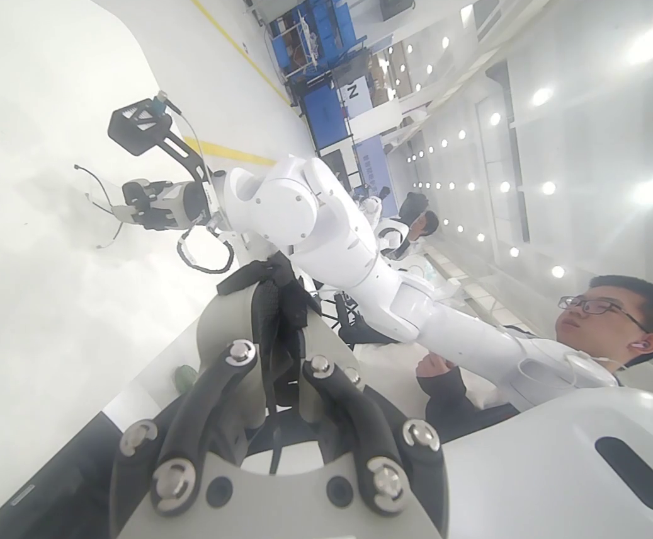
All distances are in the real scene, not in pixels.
(1) How distant is the spot at (460, 220) from the spot at (35, 356)?
Solution: 7.43 meters
(2) Estimate how far from the lens the spot at (460, 220) is.
Solution: 6.86 meters
(3) what is distance of the spot at (344, 130) to the camera
Solution: 5.72 meters
(4) Straight-line distance, the spot at (517, 91) to the spot at (128, 177)?
Solution: 6.33 meters
(5) Which object lies further away from the lens, the spot at (128, 177) or the spot at (521, 19)?
Solution: the spot at (521, 19)
(6) If I'm looking through this camera, how far away is the spot at (518, 85)?
Solution: 5.18 meters
(7) Work out how far the spot at (517, 91) is from the camera's viewpoint.
Solution: 5.20 meters
(8) Find the depth of the spot at (35, 356).
Solution: 0.25 meters
